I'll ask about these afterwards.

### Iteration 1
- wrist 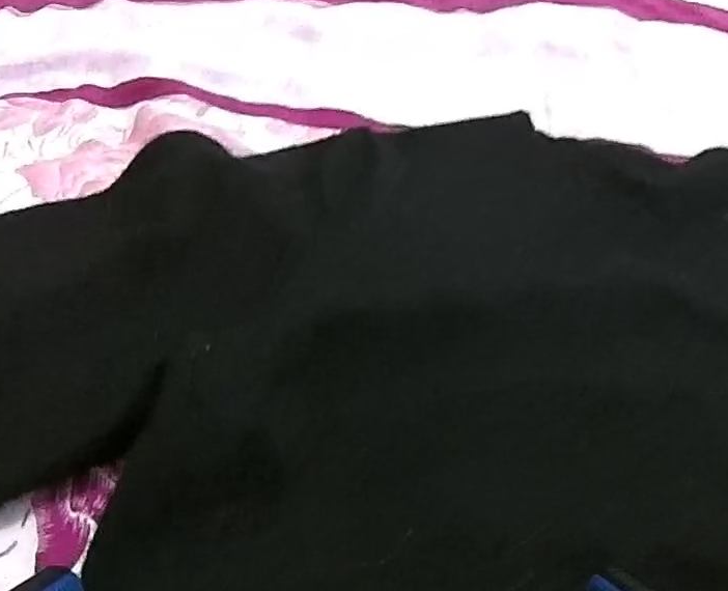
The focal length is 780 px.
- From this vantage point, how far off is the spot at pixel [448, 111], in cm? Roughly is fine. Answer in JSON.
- {"estimate_cm": 36}
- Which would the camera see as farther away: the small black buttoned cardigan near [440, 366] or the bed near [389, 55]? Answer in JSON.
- {"estimate": "bed"}

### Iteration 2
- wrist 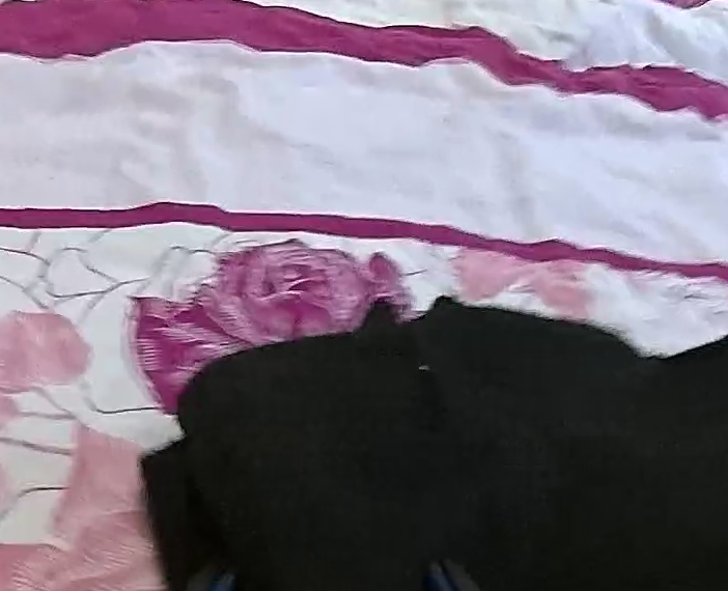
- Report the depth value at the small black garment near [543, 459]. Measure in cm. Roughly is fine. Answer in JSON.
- {"estimate_cm": 18}
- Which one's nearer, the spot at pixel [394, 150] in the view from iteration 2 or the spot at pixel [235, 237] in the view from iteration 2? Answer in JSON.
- {"estimate": "spot at pixel [235, 237] in the view from iteration 2"}
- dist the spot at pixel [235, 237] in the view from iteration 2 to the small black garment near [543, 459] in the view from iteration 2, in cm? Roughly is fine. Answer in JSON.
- {"estimate_cm": 17}
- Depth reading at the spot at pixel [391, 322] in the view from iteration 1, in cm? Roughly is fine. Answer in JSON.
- {"estimate_cm": 21}
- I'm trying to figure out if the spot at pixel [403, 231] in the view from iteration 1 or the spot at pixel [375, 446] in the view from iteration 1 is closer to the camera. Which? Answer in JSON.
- {"estimate": "spot at pixel [375, 446] in the view from iteration 1"}
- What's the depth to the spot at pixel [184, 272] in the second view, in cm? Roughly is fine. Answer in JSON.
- {"estimate_cm": 28}
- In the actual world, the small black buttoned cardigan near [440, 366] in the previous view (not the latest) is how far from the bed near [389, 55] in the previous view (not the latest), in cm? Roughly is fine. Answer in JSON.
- {"estimate_cm": 26}
